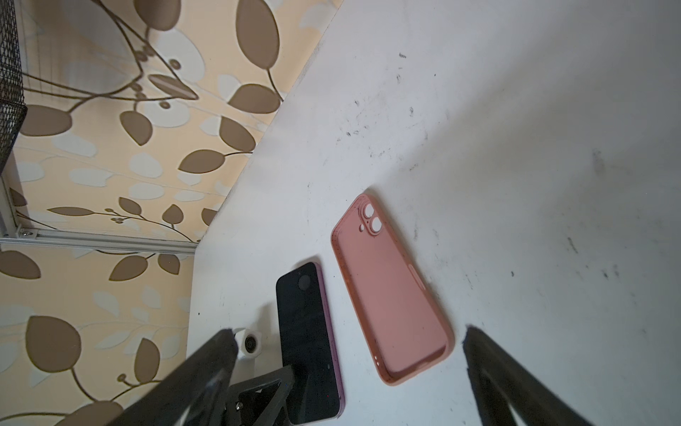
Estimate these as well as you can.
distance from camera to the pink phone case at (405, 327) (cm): 19.4
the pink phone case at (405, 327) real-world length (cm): 15.4
